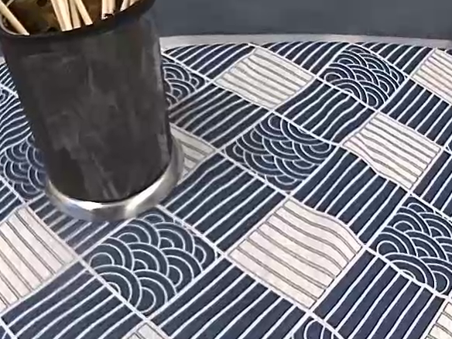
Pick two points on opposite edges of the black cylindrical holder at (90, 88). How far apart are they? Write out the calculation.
Actual size ≈ 9.7 cm
Edges: (23, 109), (164, 86)
Apparent size = √((164 - 23)² + (109 - 86)²) = 143 px
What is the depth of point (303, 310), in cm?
30.2
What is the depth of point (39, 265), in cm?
35.1
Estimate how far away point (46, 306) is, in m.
0.329
